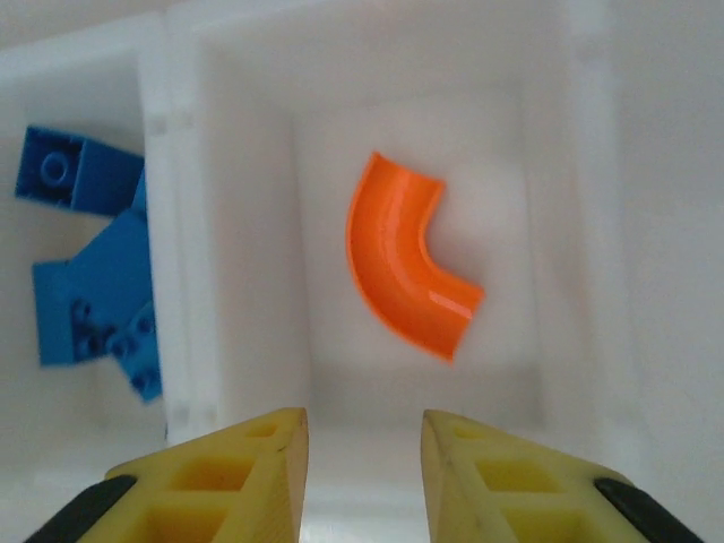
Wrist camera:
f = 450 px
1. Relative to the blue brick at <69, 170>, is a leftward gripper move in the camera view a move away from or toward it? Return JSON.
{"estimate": "toward"}
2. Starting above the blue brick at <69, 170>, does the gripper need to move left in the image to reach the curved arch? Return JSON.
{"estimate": "no"}
